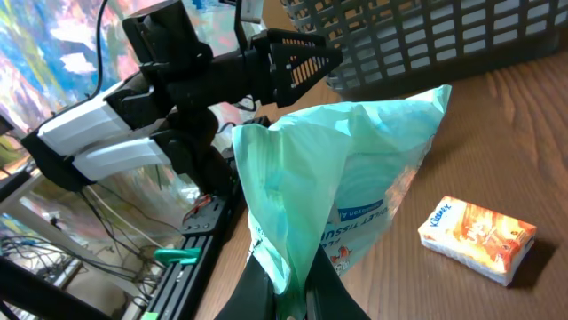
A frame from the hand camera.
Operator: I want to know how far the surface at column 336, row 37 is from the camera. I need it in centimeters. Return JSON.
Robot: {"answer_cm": 43.6}
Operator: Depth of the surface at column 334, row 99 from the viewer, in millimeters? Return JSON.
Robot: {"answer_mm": 582}
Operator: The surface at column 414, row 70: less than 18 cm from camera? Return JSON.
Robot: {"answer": false}
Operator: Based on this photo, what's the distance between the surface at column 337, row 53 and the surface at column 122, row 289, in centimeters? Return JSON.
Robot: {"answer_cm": 224.2}
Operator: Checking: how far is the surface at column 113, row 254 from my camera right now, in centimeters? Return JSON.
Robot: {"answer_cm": 206.1}
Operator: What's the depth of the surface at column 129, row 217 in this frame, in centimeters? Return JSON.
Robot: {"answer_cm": 183.6}
